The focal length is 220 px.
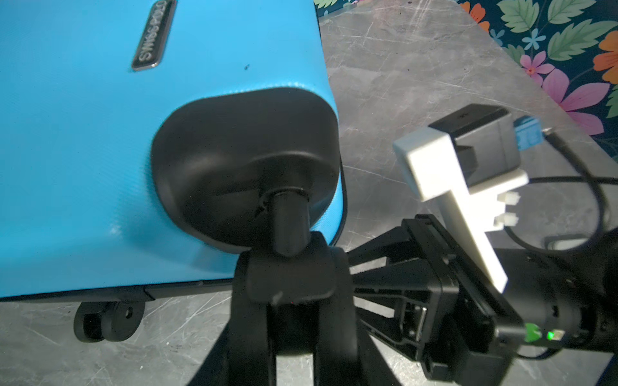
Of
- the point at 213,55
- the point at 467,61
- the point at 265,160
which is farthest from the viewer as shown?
the point at 467,61

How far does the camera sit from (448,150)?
0.11m

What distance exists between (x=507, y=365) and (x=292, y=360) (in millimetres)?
128

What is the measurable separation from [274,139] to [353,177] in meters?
0.28

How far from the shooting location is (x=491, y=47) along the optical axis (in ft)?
1.37

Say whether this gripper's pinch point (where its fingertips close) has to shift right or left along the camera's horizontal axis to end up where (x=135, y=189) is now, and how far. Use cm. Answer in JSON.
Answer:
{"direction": "left", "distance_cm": 6.7}

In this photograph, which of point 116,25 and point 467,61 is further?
point 467,61

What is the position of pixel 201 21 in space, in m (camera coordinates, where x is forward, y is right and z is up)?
(0.111, -0.050, 0.084)

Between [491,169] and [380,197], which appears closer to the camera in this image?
[491,169]

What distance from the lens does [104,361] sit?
0.28 m

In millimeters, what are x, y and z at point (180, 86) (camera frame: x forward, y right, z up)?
(96, -53, 45)

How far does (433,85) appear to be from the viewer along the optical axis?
0.39m

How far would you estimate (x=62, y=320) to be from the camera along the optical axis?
0.981 ft

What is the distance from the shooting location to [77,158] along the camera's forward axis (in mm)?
92

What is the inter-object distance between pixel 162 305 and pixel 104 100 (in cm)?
29.1

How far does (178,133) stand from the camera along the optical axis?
84 mm

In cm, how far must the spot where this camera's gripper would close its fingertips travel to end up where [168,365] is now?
29.5

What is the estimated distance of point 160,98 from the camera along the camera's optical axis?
0.10 metres

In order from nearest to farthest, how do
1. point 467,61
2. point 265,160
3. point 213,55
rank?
point 265,160 → point 213,55 → point 467,61

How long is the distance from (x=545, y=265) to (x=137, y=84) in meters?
0.25

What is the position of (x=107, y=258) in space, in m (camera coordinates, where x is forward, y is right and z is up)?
(0.101, -0.090, -0.028)

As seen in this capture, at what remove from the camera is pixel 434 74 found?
15.78 inches

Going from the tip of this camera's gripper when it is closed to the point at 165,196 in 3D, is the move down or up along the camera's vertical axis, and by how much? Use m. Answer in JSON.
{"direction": "up", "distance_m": 0.050}

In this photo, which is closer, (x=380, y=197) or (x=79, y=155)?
(x=79, y=155)

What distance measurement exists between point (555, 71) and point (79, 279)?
0.65 metres

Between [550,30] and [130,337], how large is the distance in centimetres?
77.3

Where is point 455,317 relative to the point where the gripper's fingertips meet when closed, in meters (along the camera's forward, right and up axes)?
(0.030, 0.091, -0.016)
